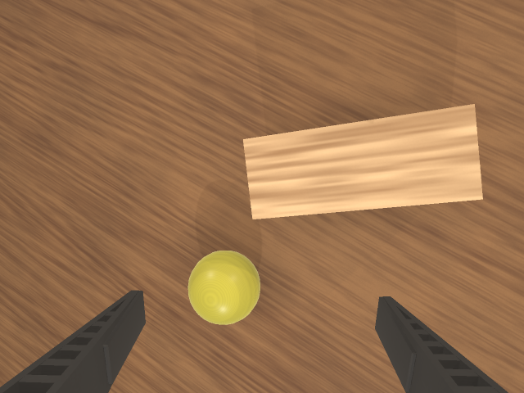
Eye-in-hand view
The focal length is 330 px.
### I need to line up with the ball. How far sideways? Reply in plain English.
That's 2.7 centimeters left.

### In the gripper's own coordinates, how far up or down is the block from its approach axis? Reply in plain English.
It's 4.6 centimeters up.

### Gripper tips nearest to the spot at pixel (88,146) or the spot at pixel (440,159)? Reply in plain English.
The spot at pixel (440,159) is closer.

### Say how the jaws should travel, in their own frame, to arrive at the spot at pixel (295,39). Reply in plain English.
2.5 centimeters right, 12.8 centimeters up and 17.1 centimeters forward in the hand's frame.

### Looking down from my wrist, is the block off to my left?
No

